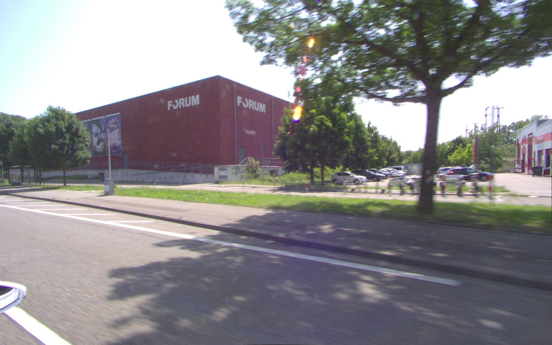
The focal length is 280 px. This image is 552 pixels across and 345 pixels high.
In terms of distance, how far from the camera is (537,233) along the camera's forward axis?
6192 millimetres

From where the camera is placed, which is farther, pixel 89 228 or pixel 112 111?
pixel 112 111

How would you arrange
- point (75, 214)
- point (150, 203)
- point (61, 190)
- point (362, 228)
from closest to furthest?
point (362, 228) < point (75, 214) < point (150, 203) < point (61, 190)

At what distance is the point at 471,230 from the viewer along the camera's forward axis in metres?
6.72

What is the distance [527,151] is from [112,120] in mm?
70478

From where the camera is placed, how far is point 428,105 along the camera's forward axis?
8.17m

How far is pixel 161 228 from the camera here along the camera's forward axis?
8.44 meters

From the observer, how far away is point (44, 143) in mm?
27678

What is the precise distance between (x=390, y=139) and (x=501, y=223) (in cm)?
6363

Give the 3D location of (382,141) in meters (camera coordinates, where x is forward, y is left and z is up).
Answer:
(58.41, -21.91, 7.29)

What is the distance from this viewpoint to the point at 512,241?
5713 millimetres

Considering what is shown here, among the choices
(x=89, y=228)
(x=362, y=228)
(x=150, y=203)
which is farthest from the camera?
(x=150, y=203)

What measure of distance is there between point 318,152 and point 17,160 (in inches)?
1395

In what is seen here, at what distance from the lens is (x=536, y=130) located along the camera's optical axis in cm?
4321

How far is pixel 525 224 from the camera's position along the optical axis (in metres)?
6.81

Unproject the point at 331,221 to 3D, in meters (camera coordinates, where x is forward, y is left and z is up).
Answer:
(8.24, -1.60, -1.22)

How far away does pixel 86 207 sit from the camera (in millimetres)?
14101

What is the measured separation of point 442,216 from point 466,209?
1419 millimetres

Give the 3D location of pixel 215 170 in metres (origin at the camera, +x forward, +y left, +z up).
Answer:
(29.74, 6.45, 0.71)

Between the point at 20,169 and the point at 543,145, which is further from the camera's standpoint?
the point at 543,145

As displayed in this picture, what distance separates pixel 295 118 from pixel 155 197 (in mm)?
11871

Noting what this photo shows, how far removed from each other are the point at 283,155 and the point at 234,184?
7.11m

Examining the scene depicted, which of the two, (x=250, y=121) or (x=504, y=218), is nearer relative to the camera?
(x=504, y=218)
